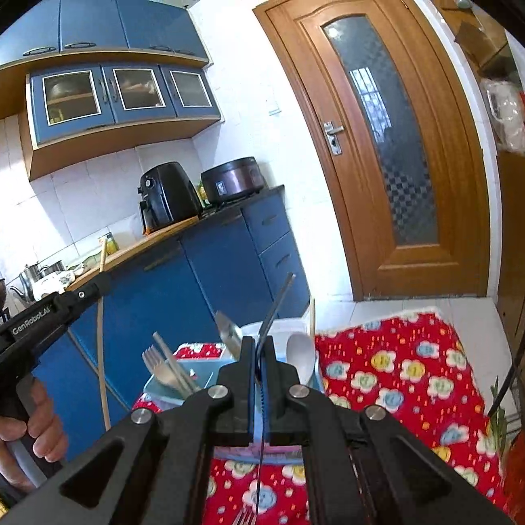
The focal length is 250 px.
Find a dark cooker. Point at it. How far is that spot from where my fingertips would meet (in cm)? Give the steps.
Where the fingertips would meet: at (257, 348), depth ~ 12.9 cm
Dark cooker: at (234, 178), depth ~ 116.0 cm
Forward = object depth - fingertip depth = 116.0 - 12.9 = 103.1 cm
Right of the fingertips ~ -10.4 cm
Down from the fingertips ~ -54.7 cm
Straight-line distance = sqrt(forward**2 + right**2 + down**2) = sqrt(103.1**2 + (-10.4)**2 + (-54.7)**2) = 117.2 cm
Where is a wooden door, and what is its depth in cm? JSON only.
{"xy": [387, 141], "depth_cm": 93.7}
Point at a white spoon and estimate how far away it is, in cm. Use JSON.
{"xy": [301, 355], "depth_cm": 21.2}
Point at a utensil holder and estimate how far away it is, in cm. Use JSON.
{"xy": [173, 388], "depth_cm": 27.1}
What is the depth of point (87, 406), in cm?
51.8
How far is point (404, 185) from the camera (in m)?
1.00
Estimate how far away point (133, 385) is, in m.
0.64
